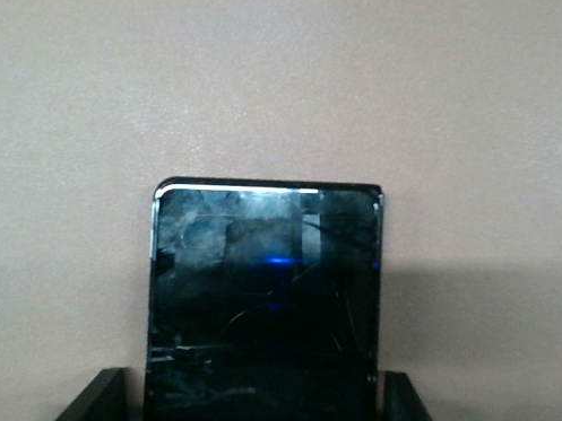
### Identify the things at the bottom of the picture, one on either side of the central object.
They look like the dark fingers of the gripper.

### Guess how far the point at 425,264 is from the lens. Give it in cm.
14.4cm

### What's the camera depth reading for the point at 189,304 in cm?
13.3cm

### is the point at 458,309 closer than 9cm to the camera
Reply YES or NO.
NO

### What's the as-the-crow-flies distance from the slim black phone at 262,313 to the point at 23,260 in cm?
8.3cm

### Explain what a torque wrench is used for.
A torque wrench is used to tighten a nut or bolt to a specific torque.

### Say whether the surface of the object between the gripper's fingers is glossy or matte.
Glossy, with reflections

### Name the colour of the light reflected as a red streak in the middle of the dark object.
The streak is blue, not red

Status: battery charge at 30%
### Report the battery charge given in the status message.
30%

